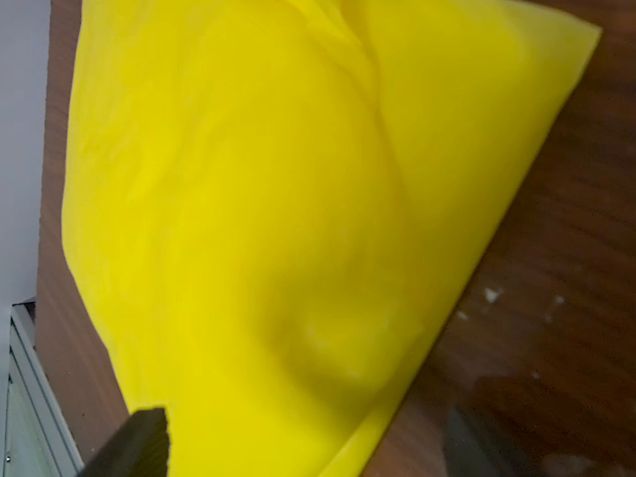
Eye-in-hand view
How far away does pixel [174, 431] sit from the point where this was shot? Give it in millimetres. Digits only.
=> 157
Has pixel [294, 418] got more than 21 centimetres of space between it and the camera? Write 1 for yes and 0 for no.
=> 0
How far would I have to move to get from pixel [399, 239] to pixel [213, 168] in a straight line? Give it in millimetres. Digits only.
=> 60
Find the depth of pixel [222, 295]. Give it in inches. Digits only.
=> 5.1
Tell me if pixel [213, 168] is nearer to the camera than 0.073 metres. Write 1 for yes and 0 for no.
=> 0
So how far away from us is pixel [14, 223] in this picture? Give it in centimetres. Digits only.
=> 39.8
